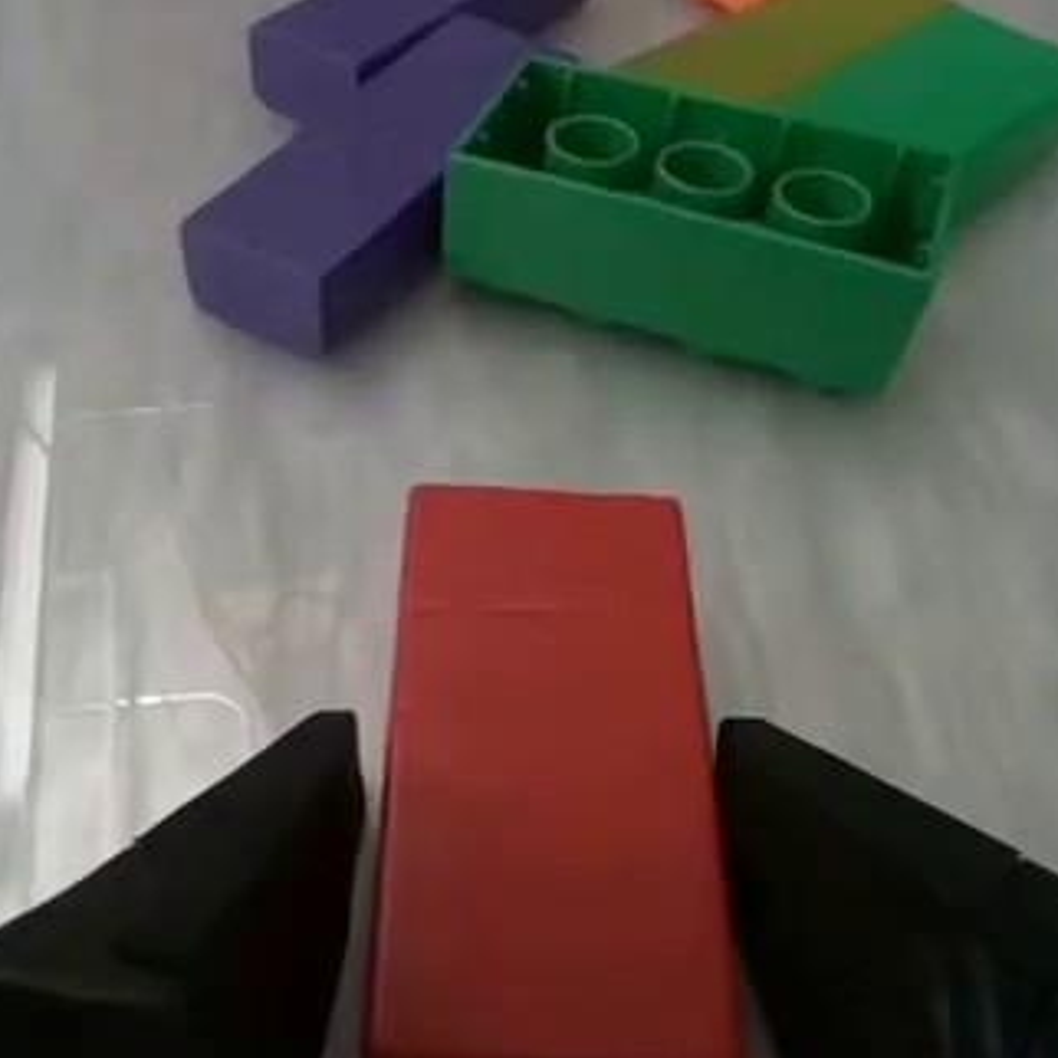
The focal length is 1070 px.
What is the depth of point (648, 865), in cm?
9.1
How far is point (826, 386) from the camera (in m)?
0.147
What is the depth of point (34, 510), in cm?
13.2
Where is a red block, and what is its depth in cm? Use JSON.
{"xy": [553, 1000], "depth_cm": 8.5}
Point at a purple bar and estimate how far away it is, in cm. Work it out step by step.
Pixel: (313, 244)
Edges: (328, 123), (434, 265)
Span in pixels = √((434 − 328)² + (265 − 123)²) = 177 px
Actual span ≈ 2.6 cm
Distance = focal length × actual span / span in pixels = 1070 × 2.6 / 177 = 15.7 cm
